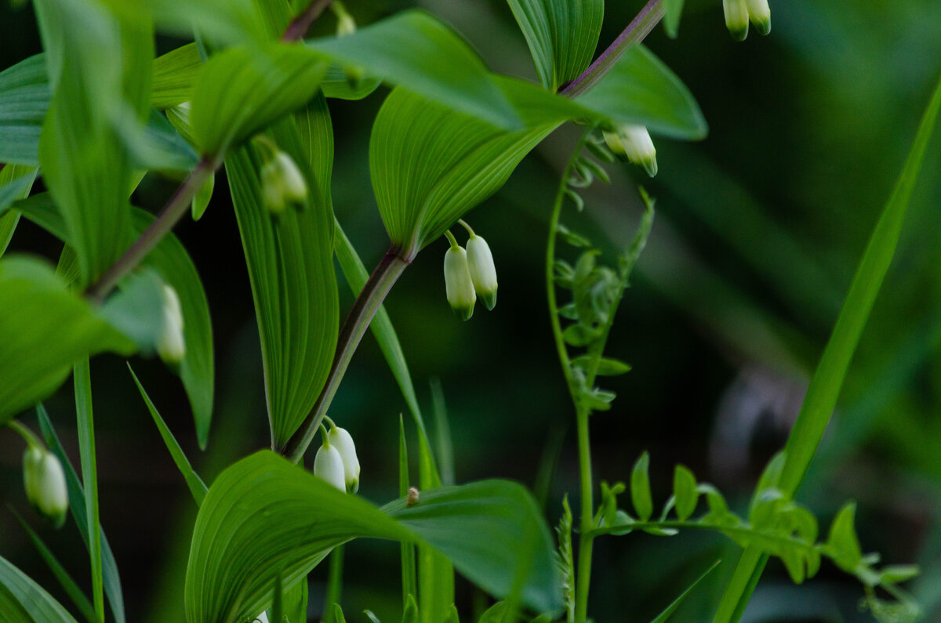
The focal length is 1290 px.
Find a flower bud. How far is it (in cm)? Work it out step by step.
Location: (45, 483)
Edge pixels: (32, 446), (60, 526)
Span in pixels = √((60 - 32)² + (526 - 446)²) = 85 px
Real span ≈ 1.7 cm
Depth = focal length · real span / span in pixels = 1290 · 1.7 / 85 = 25.8 cm
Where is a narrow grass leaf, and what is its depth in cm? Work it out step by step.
Location: (172, 446)
Edge pixels: (127, 365), (202, 499)
Span in pixels = √((202 - 127)² + (499 - 365)²) = 154 px
Real span ≈ 4.0 cm
Depth = focal length · real span / span in pixels = 1290 · 4.0 / 154 = 33.5 cm
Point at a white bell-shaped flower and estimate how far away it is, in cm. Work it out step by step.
Location: (481, 267)
Edge pixels: (462, 220), (491, 309)
Span in pixels = √((491 - 462)² + (309 - 220)²) = 94 px
Real span ≈ 2.3 cm
Depth = focal length · real span / span in pixels = 1290 · 2.3 / 94 = 31.6 cm
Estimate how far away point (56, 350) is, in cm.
23.6
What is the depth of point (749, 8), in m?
0.298
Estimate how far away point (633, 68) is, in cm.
24.3
